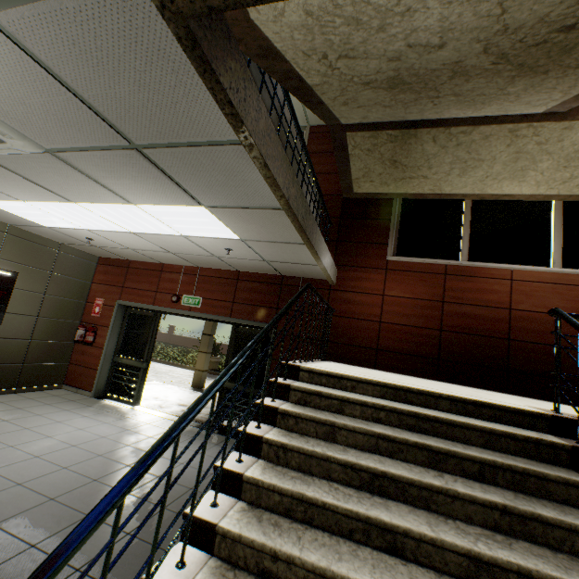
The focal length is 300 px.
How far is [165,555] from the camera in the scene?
1448mm

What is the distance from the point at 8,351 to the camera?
19.5 ft

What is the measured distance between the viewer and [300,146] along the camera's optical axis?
399 centimetres

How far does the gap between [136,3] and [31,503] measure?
13.7 ft

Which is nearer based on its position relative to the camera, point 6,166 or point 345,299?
point 6,166

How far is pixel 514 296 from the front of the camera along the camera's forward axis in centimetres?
492

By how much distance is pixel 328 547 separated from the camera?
5.52ft

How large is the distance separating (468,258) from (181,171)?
5.06 meters

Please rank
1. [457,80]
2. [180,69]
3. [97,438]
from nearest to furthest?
[180,69]
[457,80]
[97,438]

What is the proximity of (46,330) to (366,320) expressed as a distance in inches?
273

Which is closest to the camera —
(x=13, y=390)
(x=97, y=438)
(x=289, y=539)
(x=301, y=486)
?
(x=289, y=539)

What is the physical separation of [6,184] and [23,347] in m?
4.11

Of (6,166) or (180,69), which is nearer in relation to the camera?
(180,69)

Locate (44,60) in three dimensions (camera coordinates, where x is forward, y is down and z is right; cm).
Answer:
(167, -129, -138)

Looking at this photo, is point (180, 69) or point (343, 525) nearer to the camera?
point (180, 69)

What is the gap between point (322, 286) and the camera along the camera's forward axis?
585cm

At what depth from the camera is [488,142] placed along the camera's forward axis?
403 cm

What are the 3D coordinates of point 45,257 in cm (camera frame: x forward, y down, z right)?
(642, -70, -528)

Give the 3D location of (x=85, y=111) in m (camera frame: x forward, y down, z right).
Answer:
(2.05, -1.23, -1.41)

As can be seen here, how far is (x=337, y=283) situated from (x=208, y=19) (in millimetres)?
4735

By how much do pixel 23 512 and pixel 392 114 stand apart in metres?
5.62

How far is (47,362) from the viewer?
6683mm

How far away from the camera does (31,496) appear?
9.96ft
